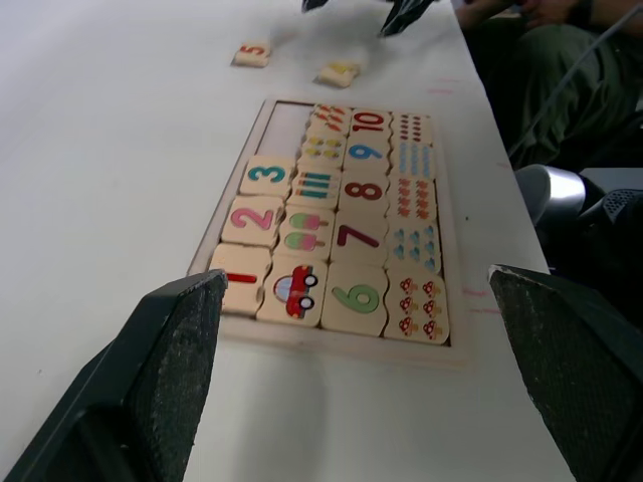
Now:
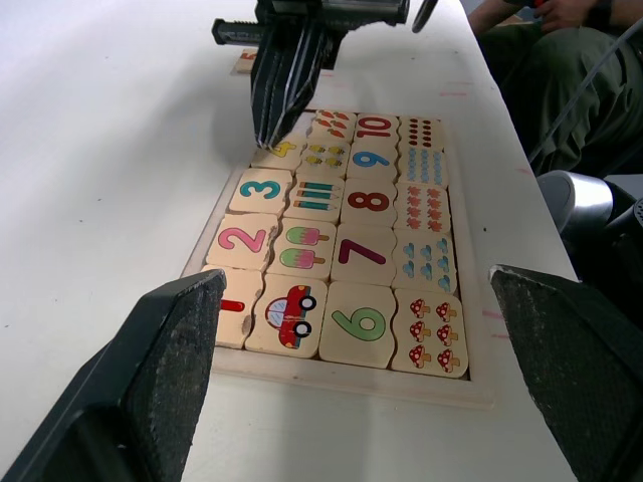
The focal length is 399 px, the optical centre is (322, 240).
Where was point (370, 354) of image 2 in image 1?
[365, 325]
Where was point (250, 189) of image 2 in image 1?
[258, 173]
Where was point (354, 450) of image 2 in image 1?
[352, 403]
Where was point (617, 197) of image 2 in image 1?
[589, 190]
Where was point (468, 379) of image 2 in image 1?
[449, 345]
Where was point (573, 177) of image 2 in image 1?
[549, 171]
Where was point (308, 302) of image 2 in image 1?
[311, 280]
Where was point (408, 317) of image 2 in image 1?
[398, 294]
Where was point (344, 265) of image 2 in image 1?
[342, 248]
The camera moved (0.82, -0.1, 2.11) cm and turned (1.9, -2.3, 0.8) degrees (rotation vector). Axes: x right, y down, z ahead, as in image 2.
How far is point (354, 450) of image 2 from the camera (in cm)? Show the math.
Same point in image 1: (352, 403)
Lens distortion: small
Without the rotation = (352, 403) rotated by (-1.9, 2.3, -0.8) degrees = (371, 419)
Shift in y = 419 − 450 = -31 px
Pixels from centre = 419 − 240 = 179 px
Depth = (focal length × move down − pixels from centre × move ahead) / shift = (399 × (-0.1) − 179 × 2.11) / (-31) = (-39.9 − 377.69) / (-31) = -417.59 / (-31) = 13.5 cm
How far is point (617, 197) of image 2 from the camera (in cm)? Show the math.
Same point in image 1: (589, 190)
Lens distortion: small
Without the rotation = (589, 190) rotated by (-1.9, 2.3, -0.8) degrees = (611, 198)
Shift in x = 611 − 617 = -6 px, too small to triangulate
Estimated depth ≈ 38.0 cm
